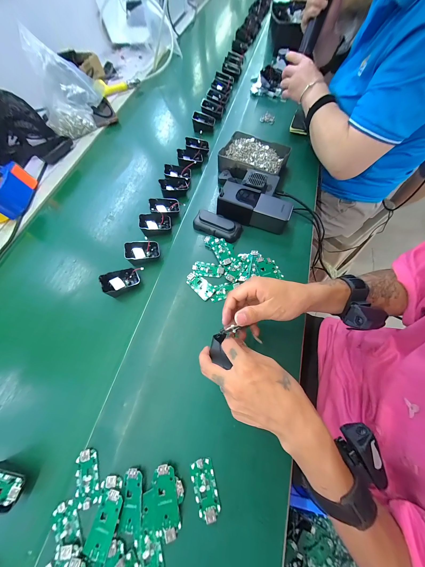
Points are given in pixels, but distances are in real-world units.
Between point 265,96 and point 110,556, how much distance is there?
114.8cm

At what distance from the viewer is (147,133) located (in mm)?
962

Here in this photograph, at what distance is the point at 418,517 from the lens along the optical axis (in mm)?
205

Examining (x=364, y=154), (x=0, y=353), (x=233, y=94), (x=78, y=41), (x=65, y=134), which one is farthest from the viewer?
(x=78, y=41)

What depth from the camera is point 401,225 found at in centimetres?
143.7

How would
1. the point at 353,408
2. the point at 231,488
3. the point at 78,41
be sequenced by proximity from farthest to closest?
the point at 78,41 > the point at 353,408 > the point at 231,488

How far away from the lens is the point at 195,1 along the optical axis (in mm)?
1183

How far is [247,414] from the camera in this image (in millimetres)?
225

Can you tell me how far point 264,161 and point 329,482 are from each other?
590 millimetres

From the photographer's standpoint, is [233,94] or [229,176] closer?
[229,176]

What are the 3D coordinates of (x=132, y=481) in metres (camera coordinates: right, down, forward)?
(-0.111, 0.274, 0.270)

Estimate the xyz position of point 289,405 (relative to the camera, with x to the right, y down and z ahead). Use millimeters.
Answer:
(84, 133, 212)

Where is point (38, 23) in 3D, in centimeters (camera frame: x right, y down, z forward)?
(-77.7, -115.9, 87.0)

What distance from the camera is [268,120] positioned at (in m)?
0.625

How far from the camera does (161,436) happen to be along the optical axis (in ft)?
0.955

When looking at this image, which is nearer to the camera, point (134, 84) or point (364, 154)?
point (364, 154)

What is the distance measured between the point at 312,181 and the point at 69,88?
73.8 centimetres

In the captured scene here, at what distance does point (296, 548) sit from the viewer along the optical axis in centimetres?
47.2

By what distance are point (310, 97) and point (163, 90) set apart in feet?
2.183

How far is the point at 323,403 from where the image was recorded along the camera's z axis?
367mm

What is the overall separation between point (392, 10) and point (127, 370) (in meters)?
0.852

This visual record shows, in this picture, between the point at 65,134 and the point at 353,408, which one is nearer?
the point at 353,408

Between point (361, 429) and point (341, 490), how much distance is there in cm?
7.0
